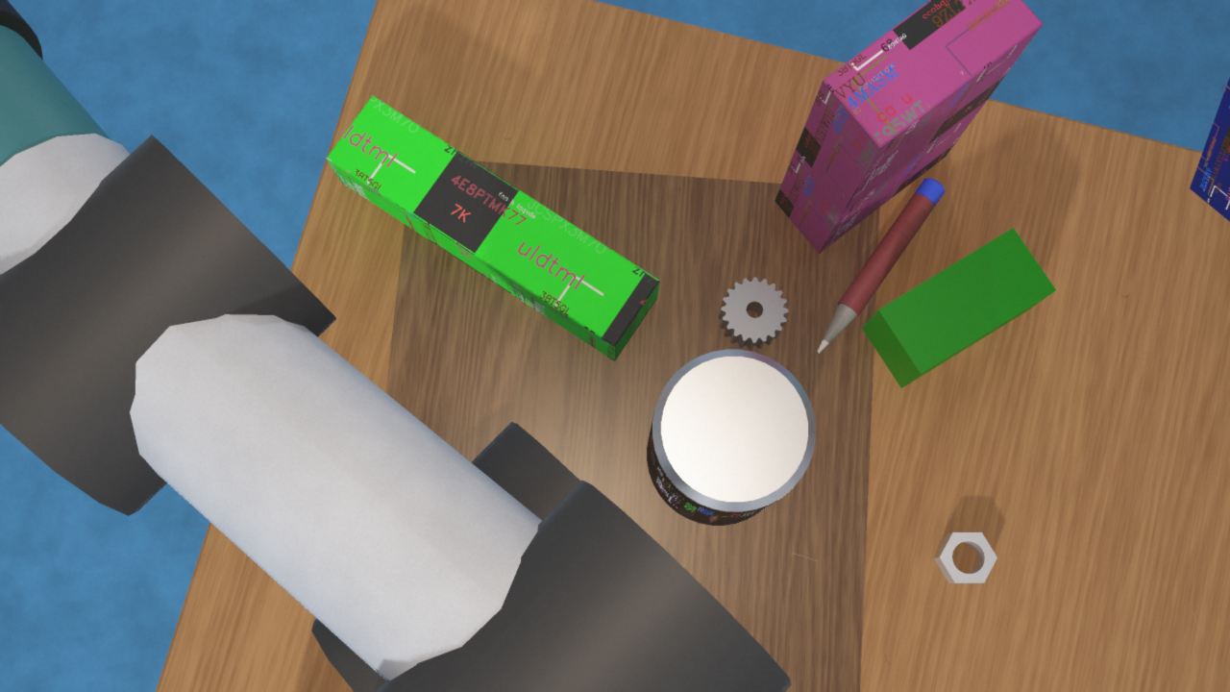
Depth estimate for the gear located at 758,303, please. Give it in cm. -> About 71.7 cm
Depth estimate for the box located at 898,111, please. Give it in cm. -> About 57.4 cm
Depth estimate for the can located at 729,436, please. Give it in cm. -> About 61.3 cm
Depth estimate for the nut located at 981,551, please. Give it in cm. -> About 70.2 cm
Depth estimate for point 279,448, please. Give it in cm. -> About 47.3 cm
